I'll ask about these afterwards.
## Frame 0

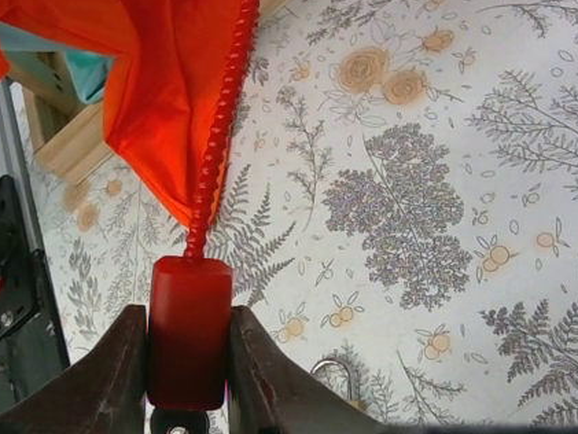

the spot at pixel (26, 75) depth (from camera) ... 572 mm
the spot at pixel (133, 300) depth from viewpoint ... 482 mm
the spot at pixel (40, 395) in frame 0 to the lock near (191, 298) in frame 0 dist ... 48 mm
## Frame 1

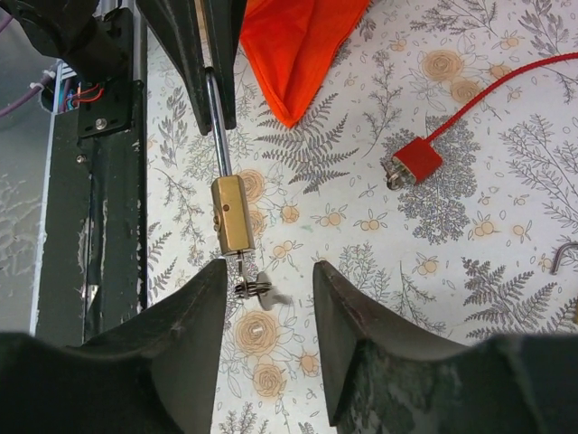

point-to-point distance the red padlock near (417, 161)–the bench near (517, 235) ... 104 mm
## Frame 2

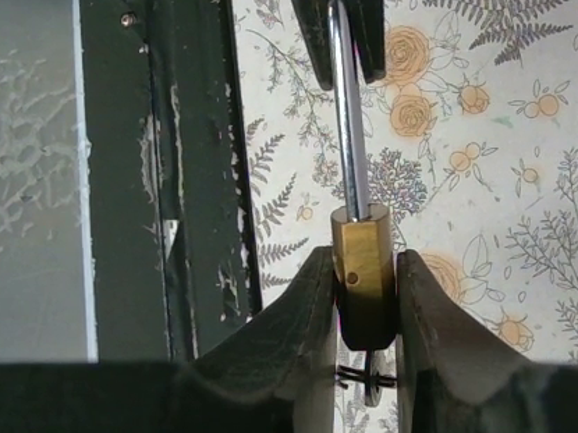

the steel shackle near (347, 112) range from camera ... 126 mm
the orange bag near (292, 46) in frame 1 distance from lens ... 439 mm
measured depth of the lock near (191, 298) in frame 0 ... 126 mm
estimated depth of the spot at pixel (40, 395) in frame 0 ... 81 mm
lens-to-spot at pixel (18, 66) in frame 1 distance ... 546 mm
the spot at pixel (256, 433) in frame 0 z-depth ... 85 mm
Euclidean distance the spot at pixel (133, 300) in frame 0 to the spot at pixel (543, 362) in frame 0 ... 302 mm
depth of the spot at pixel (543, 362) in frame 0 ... 327 mm
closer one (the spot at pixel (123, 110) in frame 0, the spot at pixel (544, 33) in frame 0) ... the spot at pixel (544, 33) in frame 0
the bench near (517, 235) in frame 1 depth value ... 338 mm
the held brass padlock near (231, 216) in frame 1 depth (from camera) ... 132 mm
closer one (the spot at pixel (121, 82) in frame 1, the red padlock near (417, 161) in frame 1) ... the red padlock near (417, 161) in frame 1
